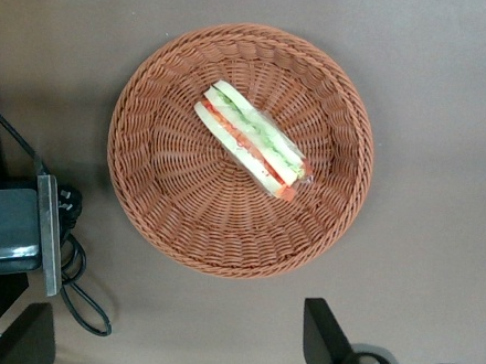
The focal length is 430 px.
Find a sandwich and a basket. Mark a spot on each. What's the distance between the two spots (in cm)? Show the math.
Sandwich: at (251, 139), depth ≈ 41.8 cm
Basket: at (347, 177), depth ≈ 48.4 cm
Offset across the image ≈ 11.7 cm
Depth offset = 48.4 - 41.8 = 6.6 cm
Distance = √(offset across the image² + depth offset²) = √(11.7² + 6.6²) = 13.4 cm
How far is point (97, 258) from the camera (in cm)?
58.0
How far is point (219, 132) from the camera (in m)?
0.44
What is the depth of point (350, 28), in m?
0.48
